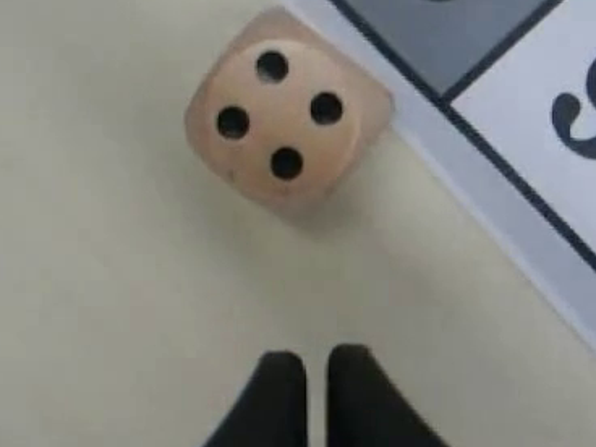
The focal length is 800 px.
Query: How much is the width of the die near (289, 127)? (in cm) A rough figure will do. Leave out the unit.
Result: 3
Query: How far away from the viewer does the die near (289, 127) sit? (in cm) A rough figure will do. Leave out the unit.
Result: 14
